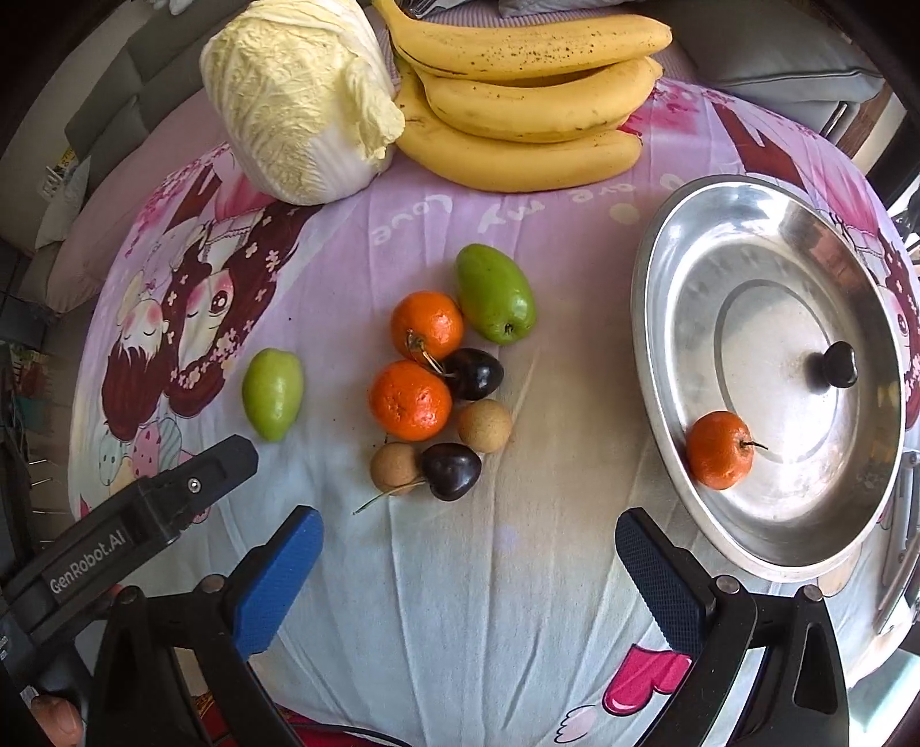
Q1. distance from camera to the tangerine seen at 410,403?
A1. 15.3cm.

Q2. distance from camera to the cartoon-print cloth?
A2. 15.6cm.

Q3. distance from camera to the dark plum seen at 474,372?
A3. 16.4cm.

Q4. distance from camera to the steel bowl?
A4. 16.0cm.

